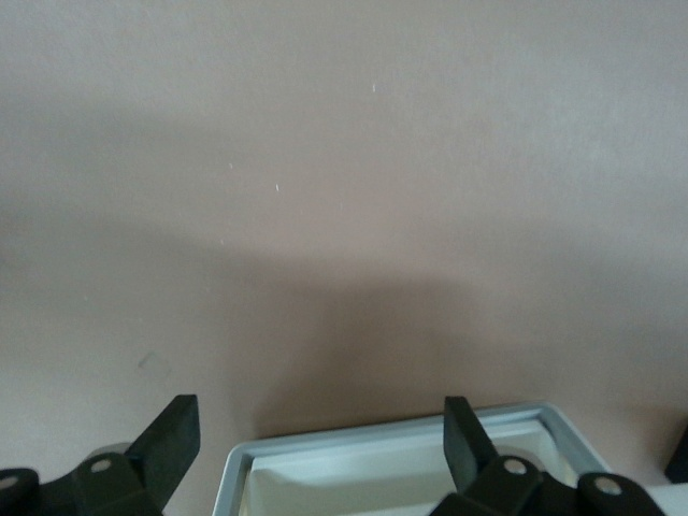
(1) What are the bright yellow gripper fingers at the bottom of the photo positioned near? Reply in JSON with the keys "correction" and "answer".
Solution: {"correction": "the gripper fingers are black, not bright yellow", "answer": "a pale container with a grey rim"}
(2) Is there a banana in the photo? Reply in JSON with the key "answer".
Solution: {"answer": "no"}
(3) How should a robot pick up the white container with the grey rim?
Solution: Grip it firmly by its rim and keep it level as you lift.
(4) Tell me which of the point at (540,360) and the point at (407,76) is more distant from the lens.
Solution: The point at (540,360).
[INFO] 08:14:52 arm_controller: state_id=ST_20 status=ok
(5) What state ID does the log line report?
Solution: The log line reports the state ID ST_20.
